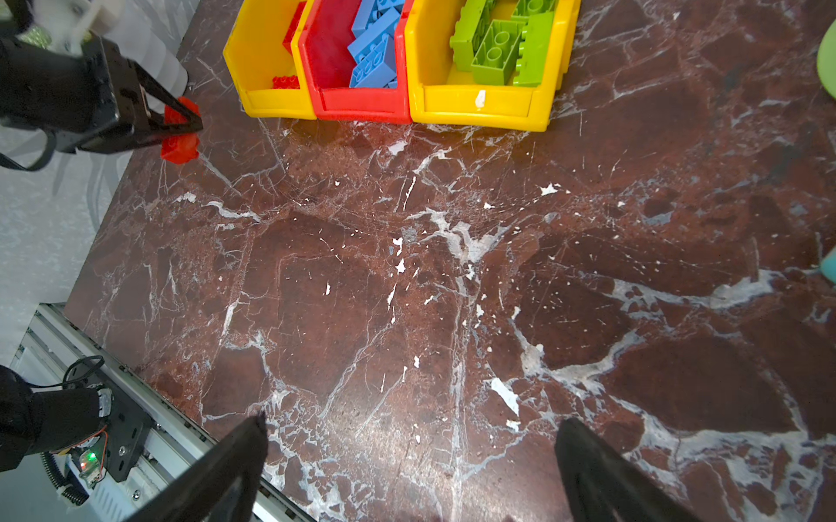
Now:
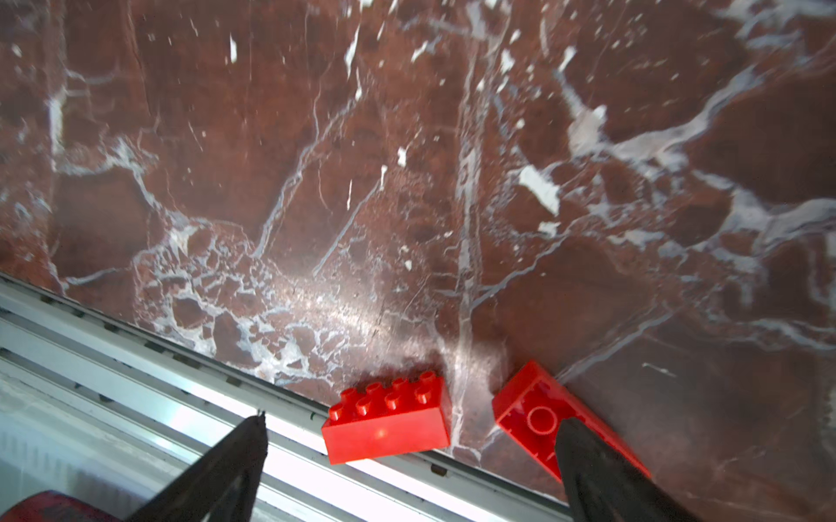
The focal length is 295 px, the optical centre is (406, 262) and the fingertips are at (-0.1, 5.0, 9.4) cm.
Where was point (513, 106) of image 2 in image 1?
[484, 338]
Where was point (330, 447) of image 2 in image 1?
out of view
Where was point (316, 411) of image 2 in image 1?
out of view
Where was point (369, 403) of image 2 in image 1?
out of view
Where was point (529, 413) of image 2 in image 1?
out of view
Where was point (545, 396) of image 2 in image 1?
out of view
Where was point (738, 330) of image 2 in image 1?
out of view
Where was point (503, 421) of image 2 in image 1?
out of view
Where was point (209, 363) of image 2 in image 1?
[276, 494]
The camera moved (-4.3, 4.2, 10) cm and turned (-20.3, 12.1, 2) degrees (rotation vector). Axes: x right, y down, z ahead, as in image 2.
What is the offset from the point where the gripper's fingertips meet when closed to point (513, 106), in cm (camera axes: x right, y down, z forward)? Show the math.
Same point in image 1: (484, 338)
Lens distortion: small, but non-square pixels can throw off triangulation
Depth by eye ≈ 15.0 cm
Right of the camera ≈ 5.4 cm
Down from the camera ≈ -7.5 cm
Offset = (right, down, depth) - fingertips = (5.4, -7.5, 15.0) - (-0.1, 5.0, 9.4) = (5.5, -12.5, 5.6) cm
Would the fingertips close on that exact spot? no
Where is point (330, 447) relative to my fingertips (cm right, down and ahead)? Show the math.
Same point in image 1: out of view, so can't triangulate
Depth by eye ≈ 15.1 cm
Right of the camera ≈ -3.9 cm
Down from the camera ≈ 8.8 cm
Offset = (right, down, depth) - fingertips = (-3.9, 8.8, 15.1) - (-0.1, 5.0, 9.4) = (-3.8, 3.8, 5.7) cm
Would the fingertips close on that exact spot? no
